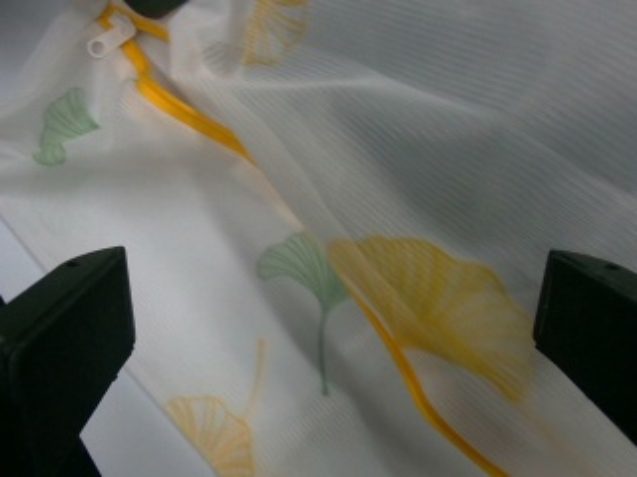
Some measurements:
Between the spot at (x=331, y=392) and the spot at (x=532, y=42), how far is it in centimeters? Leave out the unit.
12.4
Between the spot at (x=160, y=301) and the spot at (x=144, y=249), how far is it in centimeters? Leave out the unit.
2.2
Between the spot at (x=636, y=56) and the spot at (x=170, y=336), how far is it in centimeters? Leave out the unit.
16.4
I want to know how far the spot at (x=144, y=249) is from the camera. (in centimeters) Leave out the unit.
16.4
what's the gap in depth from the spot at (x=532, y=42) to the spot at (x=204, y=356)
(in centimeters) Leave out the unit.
3.1
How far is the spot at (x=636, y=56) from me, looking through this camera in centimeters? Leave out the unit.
11.4
